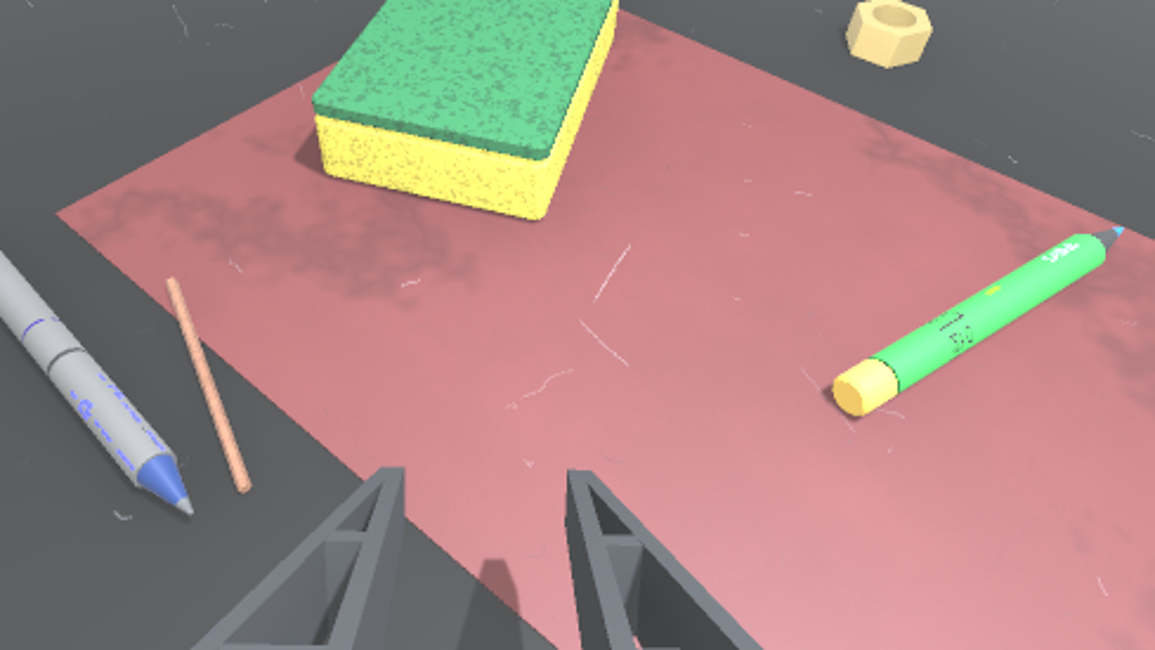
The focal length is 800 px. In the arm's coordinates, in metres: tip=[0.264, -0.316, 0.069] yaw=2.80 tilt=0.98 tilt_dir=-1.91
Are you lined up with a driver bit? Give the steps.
Driver bit: at (209, 388)
Spot straight below the gripper: (484, 590)
Gap right in the picture ≈ -0.069 m
Gap up in the picture ≈ 0.049 m
Picture right, in the arm's axes = (cos(yaw), sin(yaw)) = (cos(2.80), sin(2.80)) = (-0.942, 0.335)
Picture up, in the arm's axes = (-sin(yaw), cos(yaw)) = (-0.335, -0.942)
Move = gap right × picture right + gap up × picture up = -0.069 × (-0.942, 0.335) + 0.049 × (-0.335, -0.942) = (0.049, -0.069) m
Target = tip + move = (0.264, -0.316) + (0.049, -0.069) = (0.313, -0.385) m
Length of the move = √(0.049² + (-0.069)²) = 0.085 m
Lined up (within 0.02 m)? 0.085 ≥ 0.02, so no
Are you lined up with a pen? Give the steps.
Pen: at (67, 365)
Spot straight below the gripper: (484, 590)
Gap right in the picture ≈ -0.103 m
Gap up in the picture ≈ 0.050 m
Picture right, in the arm's axes = (cos(yaw), sin(yaw)) = (cos(2.80), sin(2.80)) = (-0.942, 0.335)
Picture up, in the arm's axes = (-sin(yaw), cos(yaw)) = (-0.335, -0.942)
Move = gap right × picture right + gap up × picture up = -0.103 × (-0.942, 0.335) + 0.050 × (-0.335, -0.942) = (0.080, -0.082) m
Target = tip + move = (0.264, -0.316) + (0.080, -0.082) = (0.344, -0.398) m
Length of the move = √(0.080² + (-0.082)²) = 0.115 m
Lined up (within 0.02 m)? 0.115 ≥ 0.02, so no
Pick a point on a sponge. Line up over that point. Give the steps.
Sponge: at (471, 76)
Spot straight below the gripper: (484, 590)
Gap right in the picture ≈ -0.007 m
Gap up in the picture ≈ 0.147 m
Picture right, in the arm's axes = (cos(yaw), sin(yaw)) = (cos(2.80), sin(2.80)) = (-0.942, 0.335)
Picture up, in the arm's axes = (-sin(yaw), cos(yaw)) = (-0.335, -0.942)
Move = gap right × picture right + gap up × picture up = -0.007 × (-0.942, 0.335) + 0.147 × (-0.335, -0.942) = (-0.043, -0.141) m
Target = tip + move = (0.264, -0.316) + (-0.043, -0.141) = (0.221, -0.457) m
Length of the move = √((-0.043)² + (-0.141)²) = 0.147 m
Lined up to begin with (within 0.02 m)? 0.147 ≥ 0.02, so no
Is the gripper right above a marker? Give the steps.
Marker: at (969, 322)
Spot straight below the gripper: (484, 590)
Gap right in the picture ≈ 0.126 m
Gap up in the picture ≈ 0.068 m
Picture right, in the arm's axes = (cos(yaw), sin(yaw)) = (cos(2.80), sin(2.80)) = (-0.942, 0.335)
Picture up, in the arm's axes = (-sin(yaw), cos(yaw)) = (-0.335, -0.942)
Move = gap right × picture right + gap up × picture up = 0.126 × (-0.942, 0.335) + 0.068 × (-0.335, -0.942) = (-0.141, -0.022) m
Target = tip + move = (0.264, -0.316) + (-0.141, -0.022) = (0.123, -0.338) m
Length of the move = √((-0.141)² + (-0.022)²) = 0.143 m
Lined up (within 0.02 m)? 0.143 ≥ 0.02, so no
